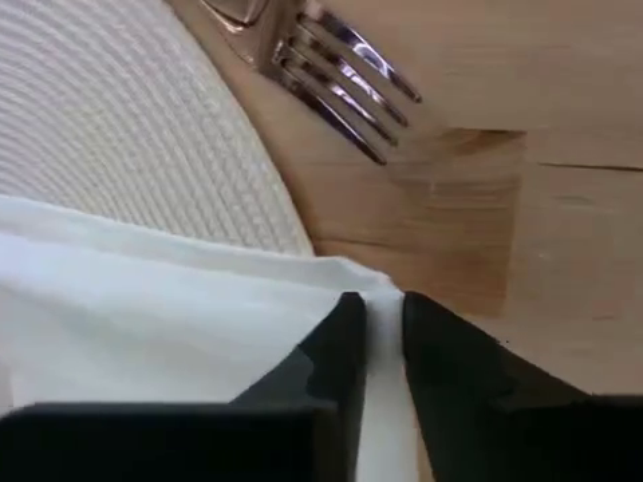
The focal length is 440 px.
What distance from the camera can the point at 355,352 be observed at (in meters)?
0.076

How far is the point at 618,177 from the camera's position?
0.270 ft

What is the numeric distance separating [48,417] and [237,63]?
107 millimetres

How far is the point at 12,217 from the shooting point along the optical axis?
8.10 inches

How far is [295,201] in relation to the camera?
126mm

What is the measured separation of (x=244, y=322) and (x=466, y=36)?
0.104 metres

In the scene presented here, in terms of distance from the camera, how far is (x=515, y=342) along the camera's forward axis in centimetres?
10.4

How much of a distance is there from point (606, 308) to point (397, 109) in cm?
6.5

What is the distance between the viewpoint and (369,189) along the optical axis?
0.112 m

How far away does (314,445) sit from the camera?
1.41 inches

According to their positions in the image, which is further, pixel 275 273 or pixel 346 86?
pixel 275 273

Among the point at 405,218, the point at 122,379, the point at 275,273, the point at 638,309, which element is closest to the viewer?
the point at 638,309

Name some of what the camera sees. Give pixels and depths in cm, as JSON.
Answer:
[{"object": "fork", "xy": [336, 74], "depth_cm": 10.7}]

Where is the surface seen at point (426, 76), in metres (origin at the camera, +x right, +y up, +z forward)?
(0.024, 0.037, 0.096)

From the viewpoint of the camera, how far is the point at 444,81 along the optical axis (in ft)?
0.310

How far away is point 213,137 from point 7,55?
0.106 metres

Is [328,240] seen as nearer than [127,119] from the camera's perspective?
Yes

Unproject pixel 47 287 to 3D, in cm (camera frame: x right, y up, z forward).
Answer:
(-11.6, -2.0, 19.4)
